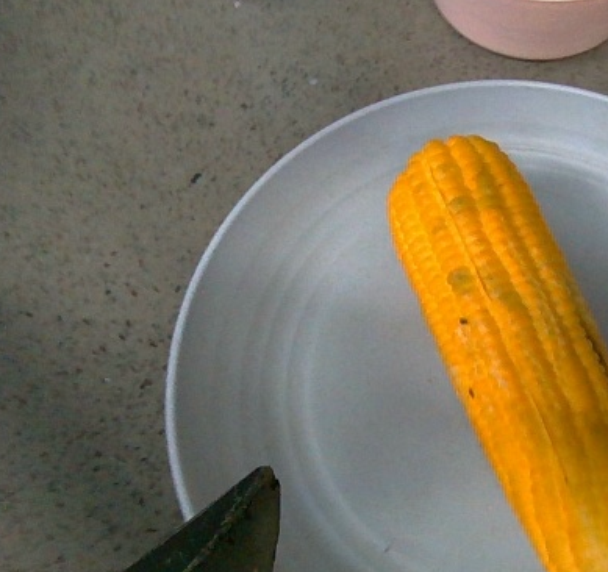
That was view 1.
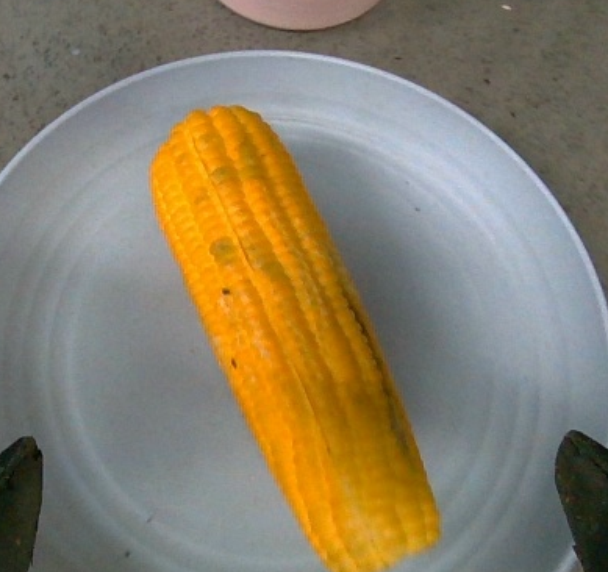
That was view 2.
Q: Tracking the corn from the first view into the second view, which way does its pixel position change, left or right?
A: left
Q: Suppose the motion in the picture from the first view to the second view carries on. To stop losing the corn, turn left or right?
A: left
